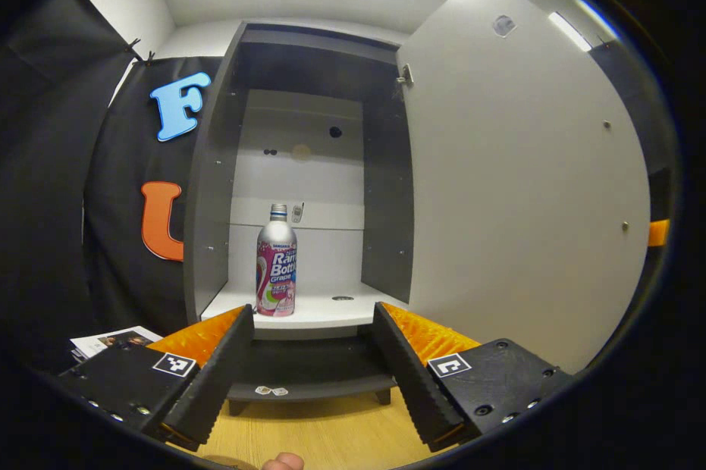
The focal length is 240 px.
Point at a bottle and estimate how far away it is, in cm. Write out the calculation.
Location: (277, 236)
Endpoints: (256, 260), (296, 260)
Span in the image = 296 - 256 = 40 px
Actual span ≈ 5.8 cm
Depth = focal length * actual span / span in the image = 240 * 5.8 / 40 = 34.8 cm
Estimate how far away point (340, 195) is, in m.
0.614
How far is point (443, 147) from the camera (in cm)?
31.3
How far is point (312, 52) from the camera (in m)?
0.423
